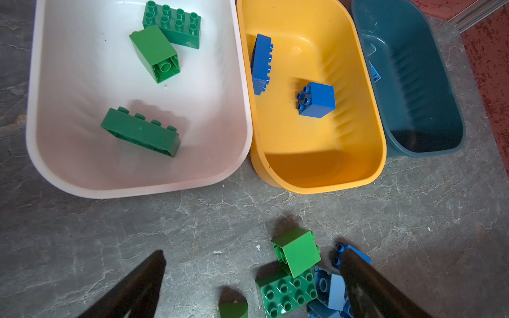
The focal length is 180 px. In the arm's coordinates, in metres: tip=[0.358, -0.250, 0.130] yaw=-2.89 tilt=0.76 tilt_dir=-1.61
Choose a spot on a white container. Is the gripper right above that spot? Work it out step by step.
White container: pixel (69, 157)
Spot straight below the gripper: (222, 232)
Error right in the picture ≈ -0.133 m
Error up in the picture ≈ 0.064 m
Picture right, in the arm's axes = (cos(yaw), sin(yaw)) = (cos(-2.89), sin(-2.89)) = (-0.969, -0.249)
Picture up, in the arm's axes = (-sin(yaw), cos(yaw)) = (0.249, -0.969)
Move = error right × picture right + error up × picture up = -0.133 × (-0.969, -0.249) + 0.064 × (0.249, -0.969) = (0.145, -0.029) m
Goal = tip + move = (0.358, -0.250) + (0.145, -0.029) = (0.503, -0.279) m
Distance to move = √(0.145² + (-0.029)²) = 0.148 m
Lined up (within 0.02 m)? 0.148 ≥ 0.02, so no
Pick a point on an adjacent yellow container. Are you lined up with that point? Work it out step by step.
Adjacent yellow container: pixel (317, 157)
Spot straight below the gripper: (222, 232)
Error right in the picture ≈ 0.130 m
Error up in the picture ≈ 0.092 m
Picture right, in the arm's axes = (cos(yaw), sin(yaw)) = (cos(-2.89), sin(-2.89)) = (-0.969, -0.249)
Picture up, in the arm's axes = (-sin(yaw), cos(yaw)) = (0.249, -0.969)
Move = error right × picture right + error up × picture up = 0.130 × (-0.969, -0.249) + 0.092 × (0.249, -0.969) = (-0.103, -0.122) m
Goal = tip + move = (0.358, -0.250) + (-0.103, -0.122) = (0.255, -0.372) m
Distance to move = √((-0.103)² + (-0.122)²) = 0.160 m
Lined up (within 0.02 m)? 0.160 ≥ 0.02, so no
